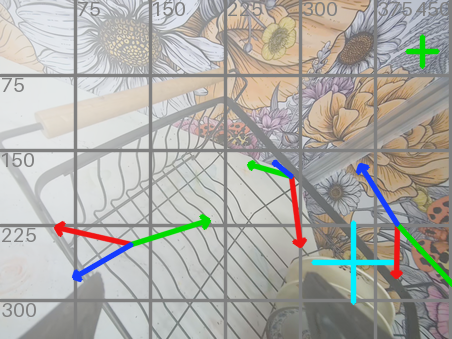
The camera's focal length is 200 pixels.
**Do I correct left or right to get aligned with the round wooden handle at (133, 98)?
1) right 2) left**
2

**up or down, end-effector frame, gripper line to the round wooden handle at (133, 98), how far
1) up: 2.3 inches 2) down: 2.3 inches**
1

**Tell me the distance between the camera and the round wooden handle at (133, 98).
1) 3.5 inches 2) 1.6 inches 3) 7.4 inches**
3

